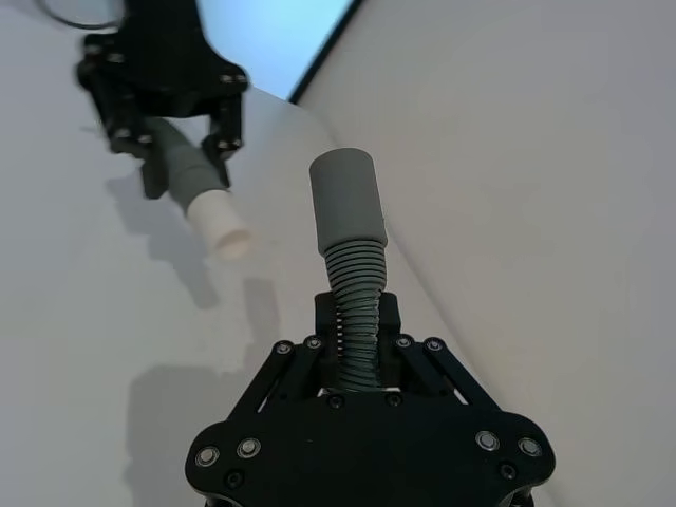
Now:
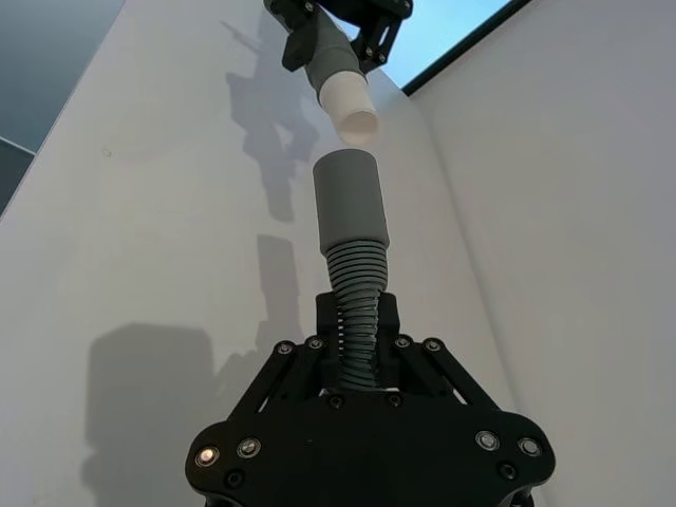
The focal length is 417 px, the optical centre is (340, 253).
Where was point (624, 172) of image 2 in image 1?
[505, 136]
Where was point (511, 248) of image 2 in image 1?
[429, 233]
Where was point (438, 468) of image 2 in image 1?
on the gripper
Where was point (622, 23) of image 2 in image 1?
out of view
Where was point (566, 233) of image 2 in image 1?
[472, 207]
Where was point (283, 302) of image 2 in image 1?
[201, 413]
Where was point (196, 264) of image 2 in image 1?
[94, 423]
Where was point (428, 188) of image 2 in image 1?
hidden
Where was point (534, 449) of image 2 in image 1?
on the gripper
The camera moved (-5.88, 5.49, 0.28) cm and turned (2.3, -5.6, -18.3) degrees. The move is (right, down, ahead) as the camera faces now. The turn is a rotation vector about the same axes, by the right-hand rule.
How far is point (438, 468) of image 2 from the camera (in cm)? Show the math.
Match in image 1: it moves with the camera, so can't triangulate
Estimated depth ≈ 10.0 cm
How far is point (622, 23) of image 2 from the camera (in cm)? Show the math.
Match in image 1: out of view, so can't triangulate
Estimated depth ≈ 60.3 cm
